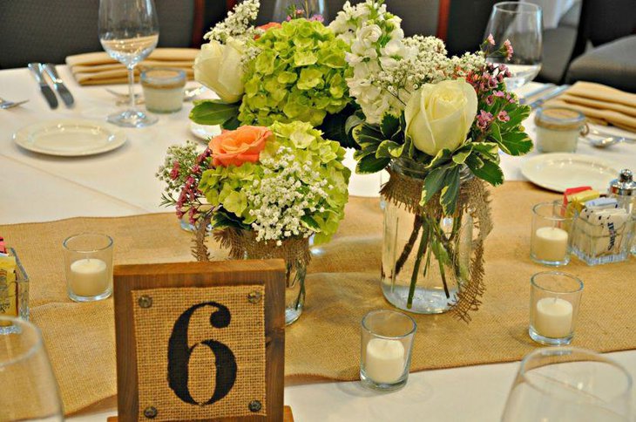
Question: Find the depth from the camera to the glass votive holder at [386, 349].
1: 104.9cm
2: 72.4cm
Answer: 1

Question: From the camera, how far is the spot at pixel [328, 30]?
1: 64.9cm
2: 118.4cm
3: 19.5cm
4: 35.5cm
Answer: 2

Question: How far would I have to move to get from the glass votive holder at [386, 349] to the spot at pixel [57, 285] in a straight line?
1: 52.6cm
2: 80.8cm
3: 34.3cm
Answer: 3

